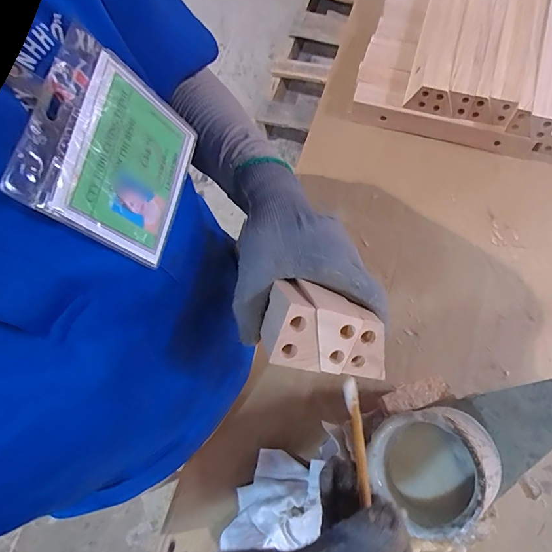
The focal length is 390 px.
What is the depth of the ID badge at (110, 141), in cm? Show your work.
Edge pixels: (5, 83), (187, 174)
Physical size: about 11.2 cm
Size in pixels = sqrt((187 - 5)^2 + (174 - 83)^2) = 203 px
Distance from the camera = focal length * physical size / size in pixels = 390 * 11.2 / 203 = 21.5 cm
